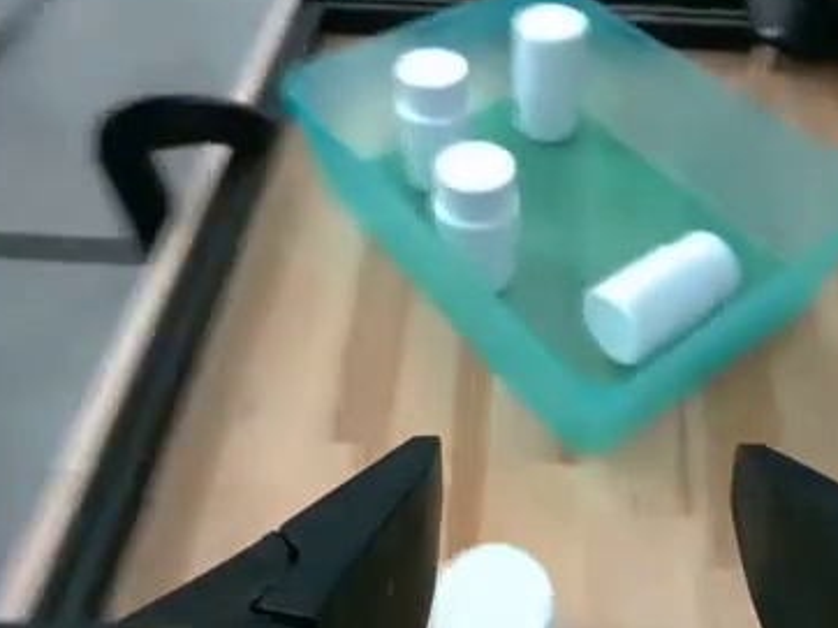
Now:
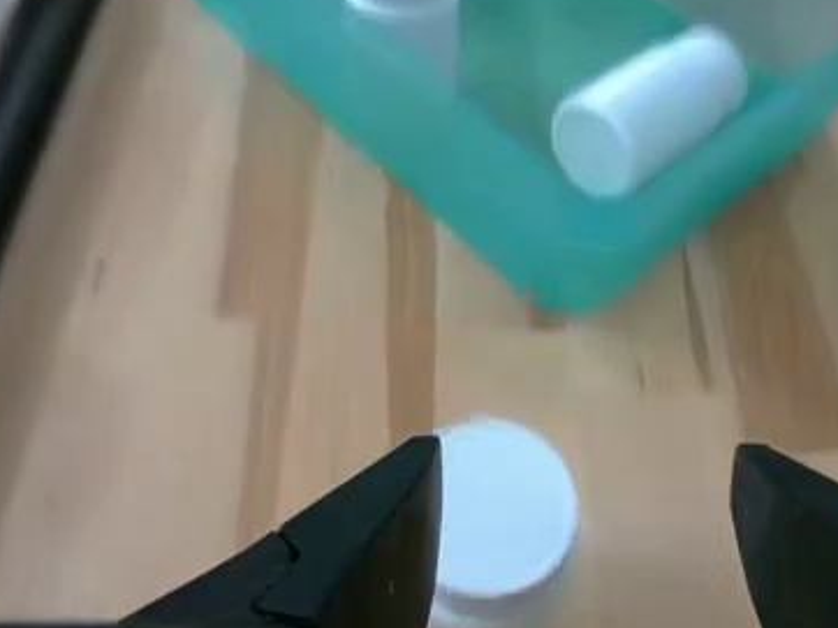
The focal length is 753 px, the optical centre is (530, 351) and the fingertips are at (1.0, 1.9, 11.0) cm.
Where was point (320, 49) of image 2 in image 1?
[414, 241]
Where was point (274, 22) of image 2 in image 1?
[384, 222]
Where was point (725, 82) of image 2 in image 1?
[720, 276]
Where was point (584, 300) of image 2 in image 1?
[598, 443]
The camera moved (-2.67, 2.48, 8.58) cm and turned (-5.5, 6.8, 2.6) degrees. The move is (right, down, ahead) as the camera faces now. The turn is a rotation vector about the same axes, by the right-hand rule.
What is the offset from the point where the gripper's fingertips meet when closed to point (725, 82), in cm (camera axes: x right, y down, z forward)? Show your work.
In image 1: (720, 276)
Lens distortion: small
Corrected for the turn = (720, 276) rotated by (5.5, -6.8, -2.6) degrees = (624, 198)
Disparity in y = 198 − 82 = 116 px
Pixels from centre = 198 − 351 = -153 px
Depth = (focal length × move down − pixels from centre × move ahead) ÷ disparity = (753 × 2.48 − (-153) × 8.58) ÷ 116 = (1867.44 − (-1312.74)) ÷ 116 = 3180.18 ÷ 116 = 27.4 cm
Right of the camera ≈ 7.2 cm
Down from the camera ≈ -9.9 cm
From the fingertips = (right, down, depth) − fingertips = (7.2, -9.9, 27.4) − (1.0, 1.9, 11.0) = (6.2, -11.8, 16.4) cm
Between the fingers? no
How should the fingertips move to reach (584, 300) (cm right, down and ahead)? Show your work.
In image 1: (598, 443)
Lens distortion: small
Corrected for the turn = (598, 443) rotated by (5.5, -6.8, -2.6) degrees = (511, 369)
Disparity in x = 511 − 584 = -73 px
Pixels from centre = 511 − 530 = -19 px
Depth = (focal length × move right − pixels from centre × move ahead) ÷ disparity = (753 × (-2.67) − (-19) × 8.58) ÷ (-73) = (-2010.51 − (-163.02)) ÷ (-73) = -1847.49 ÷ (-73) = 25.3 cm
Right of the camera = (x − centre x) × depth ÷ focal length = (584 − 530) × 25.3 ÷ 753 = 1.8 cm
Down from the camera = (y − centre y) × depth ÷ focal length = (300 − 351) × 25.3 ÷ 753 = -1.7 cm
From the fingertips = (right, down, depth) − fingertips = (1.8, -1.7, 25.3) − (1.0, 1.9, 11.0) = (0.8, -3.6, 14.3) cm
Between the fingers? no
